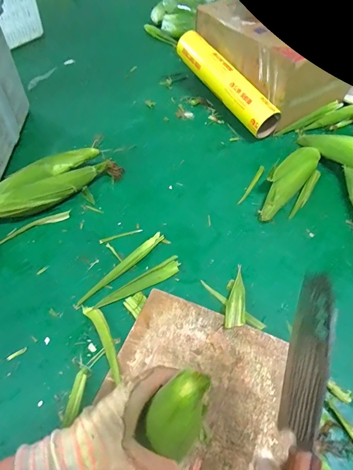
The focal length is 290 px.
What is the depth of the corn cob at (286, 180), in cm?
70.0
